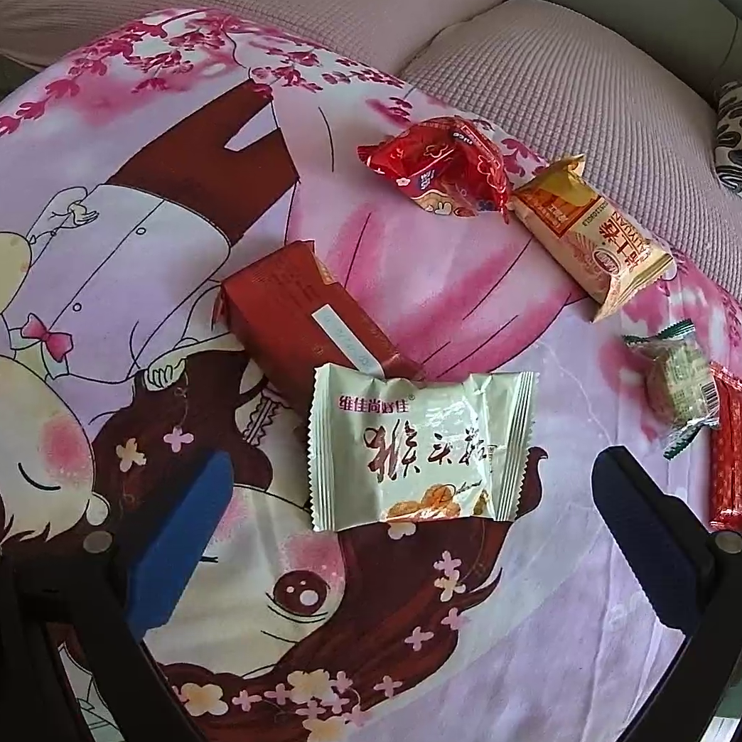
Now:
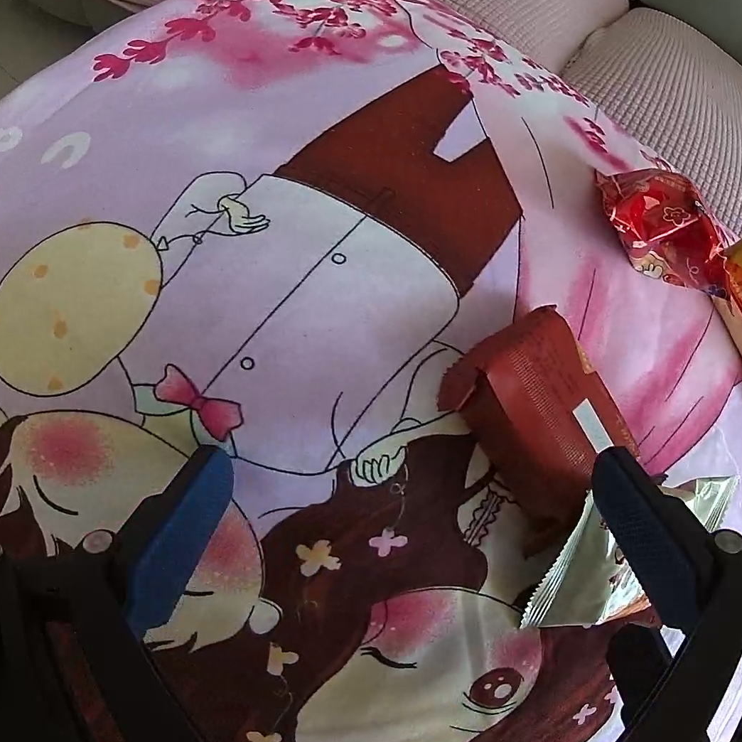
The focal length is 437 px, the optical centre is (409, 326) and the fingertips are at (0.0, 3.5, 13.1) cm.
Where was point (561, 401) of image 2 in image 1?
[299, 306]
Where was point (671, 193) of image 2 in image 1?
[434, 133]
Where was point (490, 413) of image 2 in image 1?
[242, 325]
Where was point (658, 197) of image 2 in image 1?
[421, 139]
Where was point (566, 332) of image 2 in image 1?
[304, 253]
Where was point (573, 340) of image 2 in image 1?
[314, 259]
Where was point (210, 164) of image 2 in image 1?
[66, 183]
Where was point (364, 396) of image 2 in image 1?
[154, 322]
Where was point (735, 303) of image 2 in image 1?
[544, 224]
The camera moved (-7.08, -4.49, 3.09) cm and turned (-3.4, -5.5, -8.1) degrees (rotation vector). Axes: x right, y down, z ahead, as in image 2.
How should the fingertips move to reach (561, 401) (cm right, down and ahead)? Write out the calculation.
In image 1: (299, 306)
Lens distortion: small
Without the rotation = (299, 306) rotated by (3.4, 5.5, 8.1) degrees = (348, 268)
Shift in x = 348 - 561 = -213 px
Pixels from centre = 348 - 409 = -61 px
Depth = (focal length × move right - pixels from centre × move ahead) / shift = (437 × (-7.08) - (-61) × 3.09) / (-213) = (-3093.96 - (-188.49)) / (-213) = -2905.47 / (-213) = 13.6 cm
Right of the camera ≈ 5.0 cm
Down from the camera ≈ 2.5 cm
From the fingertips = (right, down, depth) - fingertips = (5.0, 2.5, 13.6) - (0.0, 3.5, 13.1) = (5.0, -1.0, 0.5) cm
Between the fingers? no
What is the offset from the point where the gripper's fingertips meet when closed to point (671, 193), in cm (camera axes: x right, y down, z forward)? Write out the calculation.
In image 1: (434, 133)
Lens distortion: too large to triangulate
Depth ≈ 16.1 cm
Right of the camera ≈ 11.6 cm
Down from the camera ≈ -5.9 cm
From the fingertips = (right, down, depth) - fingertips = (11.6, -5.9, 16.1) - (0.0, 3.5, 13.1) = (11.6, -9.4, 3.0) cm
Between the fingers? no
